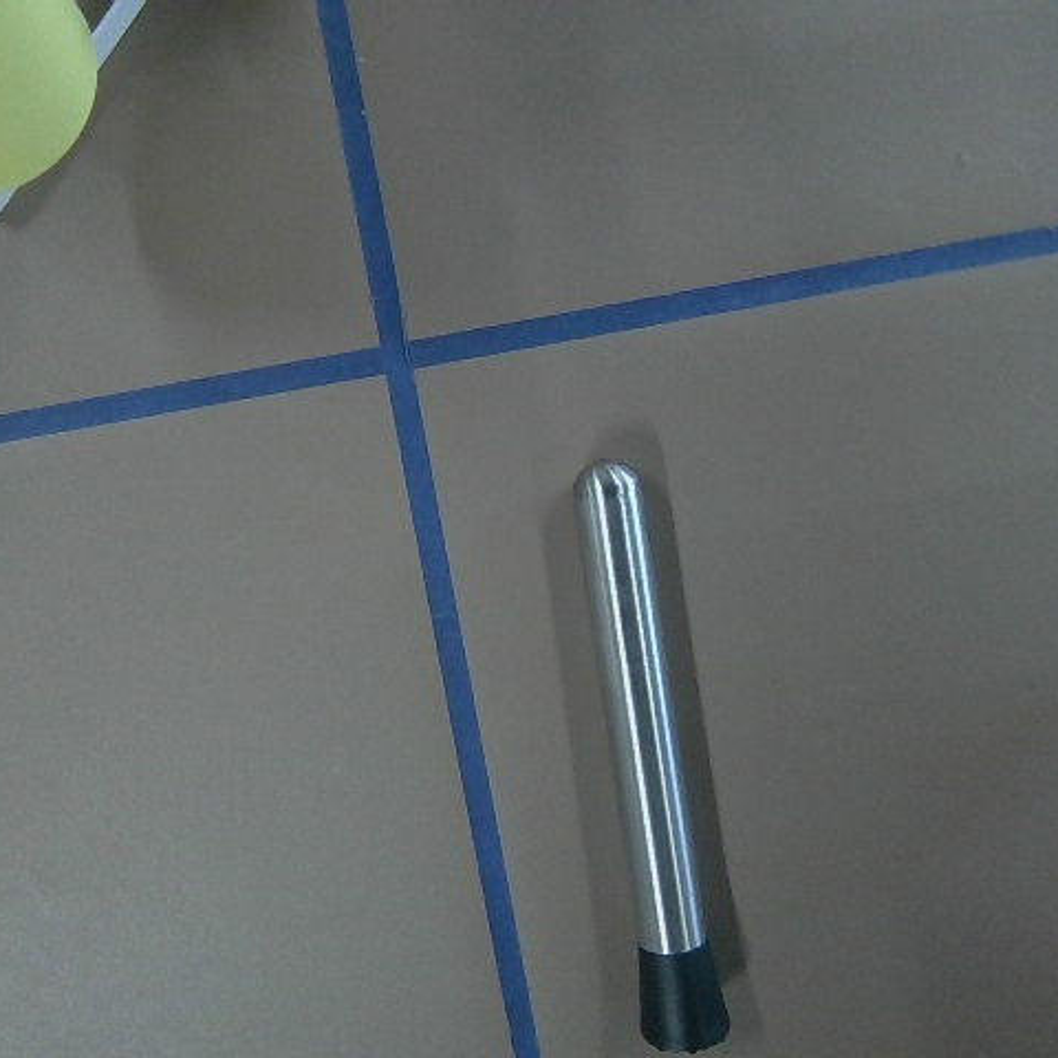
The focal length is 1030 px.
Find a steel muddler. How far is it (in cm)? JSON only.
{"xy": [651, 772], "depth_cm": 36.0}
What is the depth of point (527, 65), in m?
0.35
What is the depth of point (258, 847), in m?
0.38
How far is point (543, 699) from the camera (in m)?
0.37
